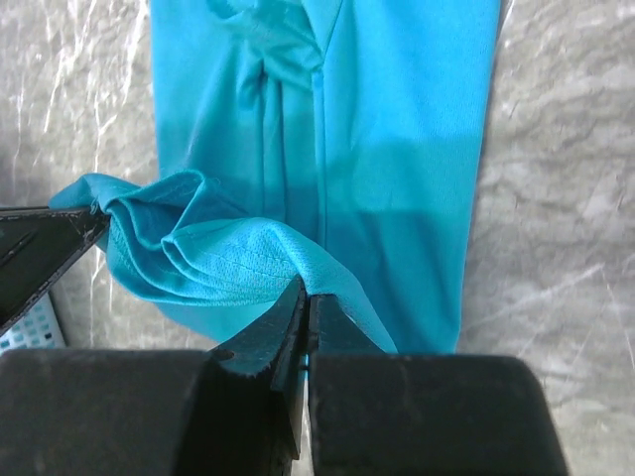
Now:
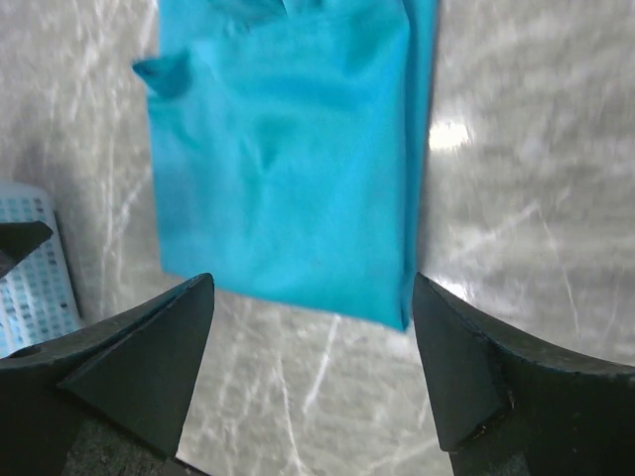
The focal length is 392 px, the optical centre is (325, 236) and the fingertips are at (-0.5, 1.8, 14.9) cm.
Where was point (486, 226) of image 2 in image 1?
[541, 283]
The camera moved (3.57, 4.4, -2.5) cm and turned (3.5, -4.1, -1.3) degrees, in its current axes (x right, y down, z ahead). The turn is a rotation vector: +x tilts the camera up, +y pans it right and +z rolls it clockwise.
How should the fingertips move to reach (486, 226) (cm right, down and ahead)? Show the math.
Match in image 1: (541, 283)
Lens distortion: small
Corrected for the turn = (541, 283) rotated by (-3.5, 4.1, 1.3) degrees = (580, 316)
Shift in x = 580 − 486 = 94 px
Pixels from centre = 580 − 325 = 255 px
Depth = (focal length × move right − pixels from centre × move ahead) / shift = (392 × 3.57 − 255 × (-2.5)) / 94 = (1399.44 − (-637.5)) / 94 = 2036.94 / 94 = 21.7 cm
Right of the camera = (x − centre x) × depth / focal length = (486 − 325) × 21.7 / 392 = 8.9 cm
Down from the camera = (y − centre y) × depth / focal length = (226 − 236) × 21.7 / 392 = -0.6 cm
From the fingertips = (right, down, depth) − fingertips = (8.9, -0.6, 21.7) − (-0.5, 1.8, 14.9) = (9.4, -2.4, 6.8) cm
If I closed now, would that point be between the fingertips? no
